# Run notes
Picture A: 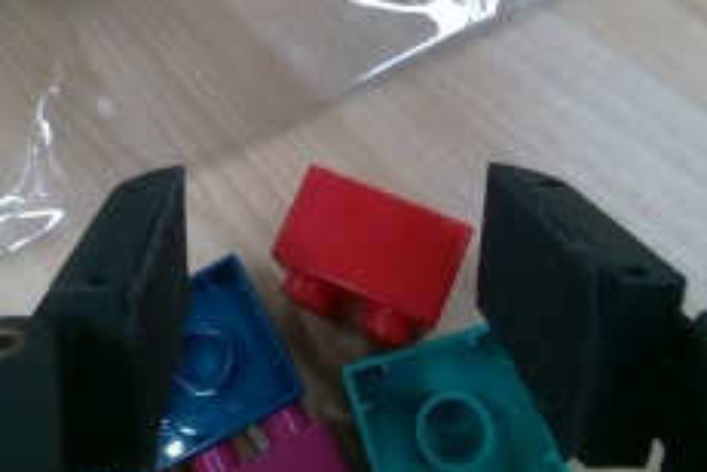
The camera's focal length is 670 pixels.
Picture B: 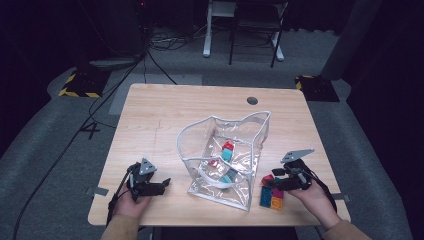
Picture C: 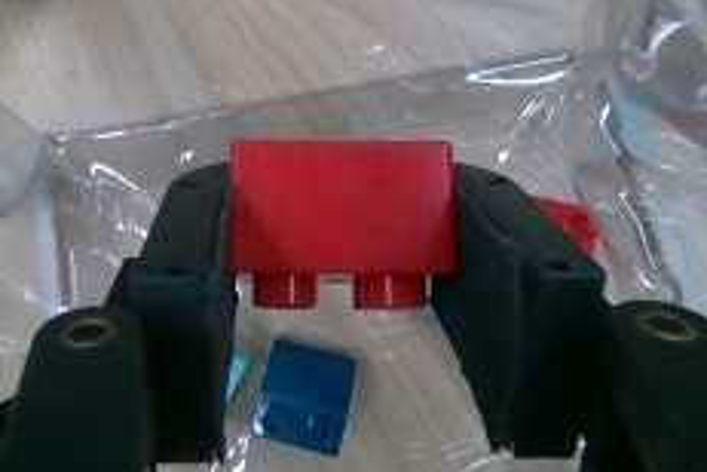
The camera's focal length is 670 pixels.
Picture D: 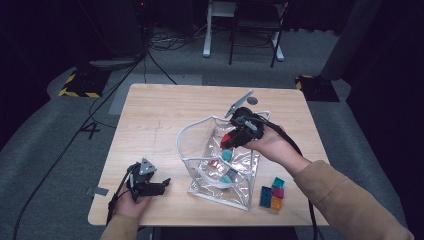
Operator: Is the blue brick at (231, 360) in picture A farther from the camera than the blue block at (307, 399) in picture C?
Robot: no
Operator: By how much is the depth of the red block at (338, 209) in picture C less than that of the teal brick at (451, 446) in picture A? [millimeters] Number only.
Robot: 25
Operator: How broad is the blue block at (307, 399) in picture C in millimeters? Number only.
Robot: 31
